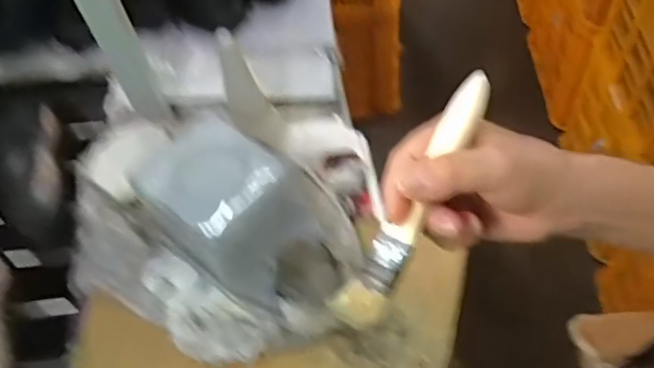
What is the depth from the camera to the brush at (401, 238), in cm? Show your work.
Opposite edges: (489, 81), (348, 326)
True size across the line of sight ≈ 15.1 cm
Apparent size = sqrt((489 - 348)^2 + (326 - 81)^2) = 283 px
Focal length ≈ 600 px
Distance = focal length * true size / apparent size = 600 * 15.1 / 283 = 32.0 cm
